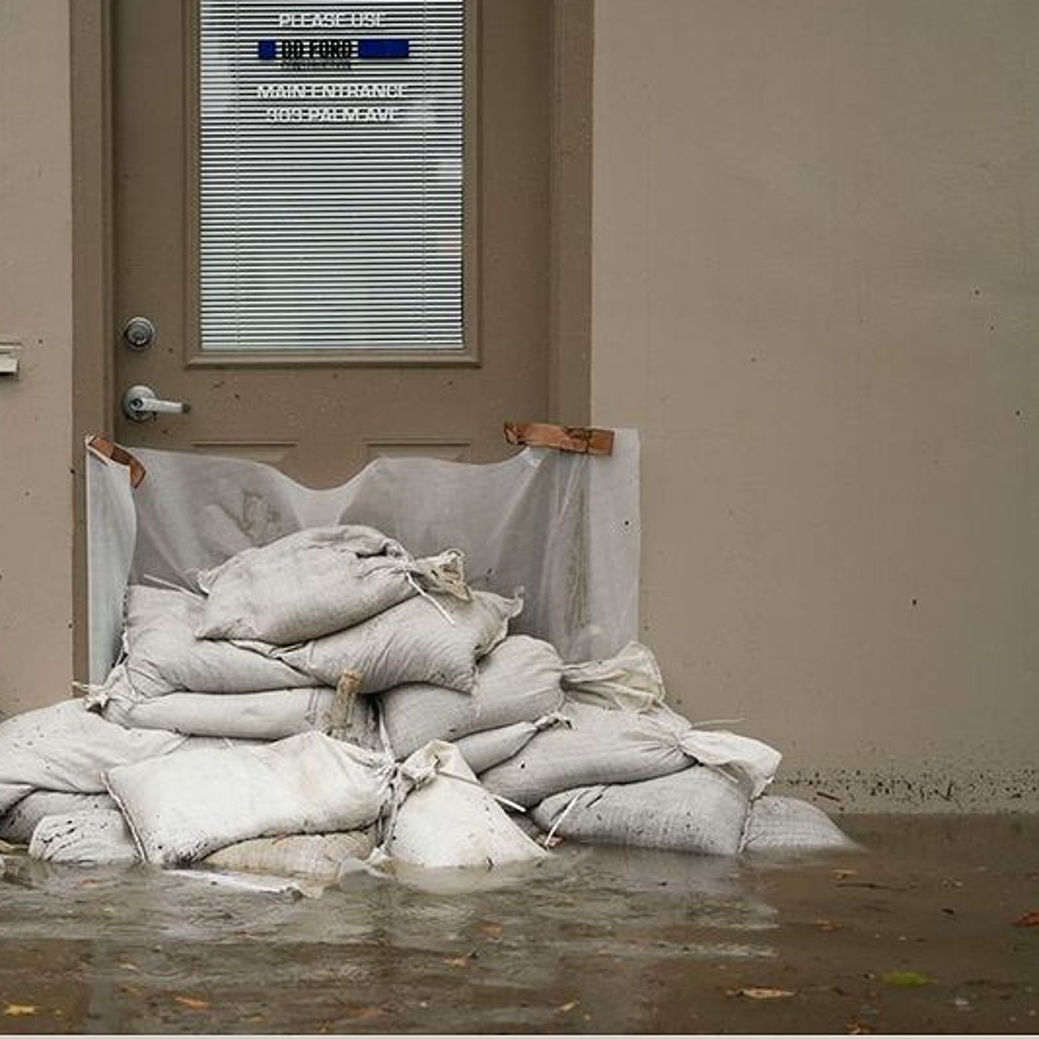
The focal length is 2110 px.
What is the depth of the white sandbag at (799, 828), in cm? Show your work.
Edges: (741, 844), (857, 846)
Actual span ≈ 25.7 cm
Span in pixels = sqrt((857 - 741)^2 + (846 - 844)^2) = 116 px
Depth = focal length * actual span / span in pixels = 2110 * 25.7 / 116 = 467.5 cm
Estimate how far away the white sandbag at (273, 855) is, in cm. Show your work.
Edges: (193, 866), (368, 855)
Actual span ≈ 36.1 cm
Span in pixels = sqrt((368 - 193)^2 + (866 - 855)^2) = 175 px
Depth = focal length * actual span / span in pixels = 2110 * 36.1 / 175 = 435.3 cm
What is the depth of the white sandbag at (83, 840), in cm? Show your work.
Edges: (26, 845), (137, 845)
Actual span ≈ 23.8 cm
Span in pixels = 137 - 26 = 111 px
Depth = focal length * actual span / span in pixels = 2110 * 23.8 / 111 = 452.4 cm
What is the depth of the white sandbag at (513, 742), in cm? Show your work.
Edges: (466, 763), (560, 716)
Actual span ≈ 23.3 cm
Span in pixels = sqrt((560 - 466)^2 + (763 - 716)^2) = 105 px
Depth = focal length * actual span / span in pixels = 2110 * 23.3 / 105 = 468.2 cm
